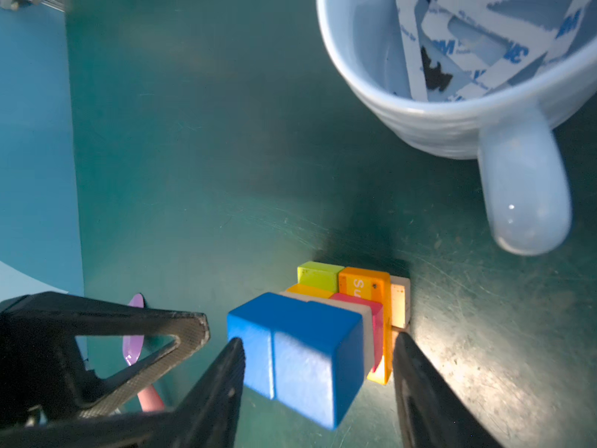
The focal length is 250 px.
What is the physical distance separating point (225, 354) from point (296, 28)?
8.05 inches

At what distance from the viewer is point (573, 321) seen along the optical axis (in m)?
0.115

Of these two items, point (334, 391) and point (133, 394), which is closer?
point (334, 391)

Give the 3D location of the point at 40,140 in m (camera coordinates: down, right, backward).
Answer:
(-0.148, -0.482, -0.490)

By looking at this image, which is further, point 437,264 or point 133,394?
point 437,264

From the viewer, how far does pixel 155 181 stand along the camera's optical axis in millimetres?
335

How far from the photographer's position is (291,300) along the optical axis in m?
0.133

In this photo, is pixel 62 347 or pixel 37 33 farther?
pixel 37 33

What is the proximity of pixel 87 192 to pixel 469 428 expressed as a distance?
62.7 cm

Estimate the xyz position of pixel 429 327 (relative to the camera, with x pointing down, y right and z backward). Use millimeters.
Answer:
(59, 81, -155)

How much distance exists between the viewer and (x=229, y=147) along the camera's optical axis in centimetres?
24.2

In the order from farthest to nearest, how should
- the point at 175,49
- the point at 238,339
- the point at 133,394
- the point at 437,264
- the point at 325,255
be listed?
the point at 175,49 > the point at 325,255 > the point at 437,264 > the point at 133,394 > the point at 238,339

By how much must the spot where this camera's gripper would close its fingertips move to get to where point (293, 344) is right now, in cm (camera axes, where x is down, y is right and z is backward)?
(0.1, -0.6, -0.7)

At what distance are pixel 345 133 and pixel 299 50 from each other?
0.073 m

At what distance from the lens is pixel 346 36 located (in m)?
0.083

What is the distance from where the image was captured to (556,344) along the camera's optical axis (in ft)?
0.394

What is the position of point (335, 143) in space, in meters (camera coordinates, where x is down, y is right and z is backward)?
(-0.055, 0.027, -0.176)

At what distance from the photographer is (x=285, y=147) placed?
0.203 metres

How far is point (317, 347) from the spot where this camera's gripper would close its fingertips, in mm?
4

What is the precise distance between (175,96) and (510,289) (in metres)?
0.341

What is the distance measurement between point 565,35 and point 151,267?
17.06 inches

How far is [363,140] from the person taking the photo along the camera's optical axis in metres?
0.163

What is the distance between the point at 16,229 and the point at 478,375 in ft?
2.337

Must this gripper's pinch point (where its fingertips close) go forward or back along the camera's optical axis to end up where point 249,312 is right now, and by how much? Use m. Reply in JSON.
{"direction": "forward", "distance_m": 0.027}

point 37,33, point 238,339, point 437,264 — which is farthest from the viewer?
point 37,33

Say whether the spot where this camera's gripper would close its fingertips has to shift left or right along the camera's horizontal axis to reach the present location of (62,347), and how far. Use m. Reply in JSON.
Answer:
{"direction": "left", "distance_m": 0.099}

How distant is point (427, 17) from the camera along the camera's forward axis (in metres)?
0.120
